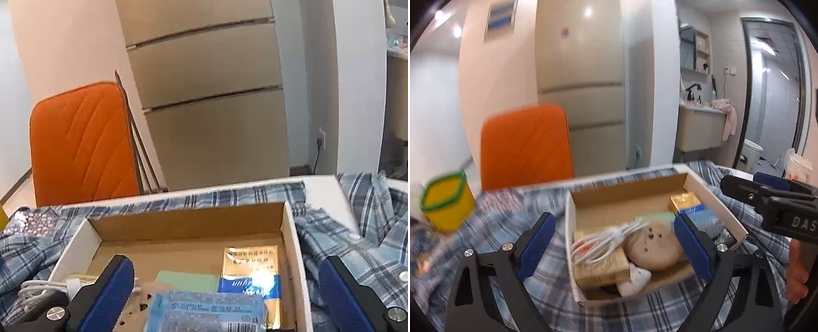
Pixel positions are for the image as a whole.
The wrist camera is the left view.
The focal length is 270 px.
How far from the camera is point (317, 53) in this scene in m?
1.100

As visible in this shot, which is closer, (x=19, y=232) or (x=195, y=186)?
(x=19, y=232)

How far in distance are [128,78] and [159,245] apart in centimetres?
130.7

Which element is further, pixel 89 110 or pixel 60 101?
pixel 60 101

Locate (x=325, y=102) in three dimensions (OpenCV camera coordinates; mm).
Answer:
(560, -306, 1139)

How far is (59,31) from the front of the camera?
4.173 ft

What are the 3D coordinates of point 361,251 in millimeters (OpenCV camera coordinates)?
(140, 75, 201)

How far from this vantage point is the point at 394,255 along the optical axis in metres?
0.195

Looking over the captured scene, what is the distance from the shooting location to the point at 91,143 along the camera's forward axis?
48.5 centimetres

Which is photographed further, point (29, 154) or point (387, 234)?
point (29, 154)

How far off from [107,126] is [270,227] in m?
0.333

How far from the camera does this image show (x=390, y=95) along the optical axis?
1032mm

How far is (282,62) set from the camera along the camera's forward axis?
4.416 feet

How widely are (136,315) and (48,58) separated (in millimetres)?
1667

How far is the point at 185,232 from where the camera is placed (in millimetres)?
295

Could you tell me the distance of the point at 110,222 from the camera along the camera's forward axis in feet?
1.003

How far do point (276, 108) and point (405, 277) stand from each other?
0.836 meters
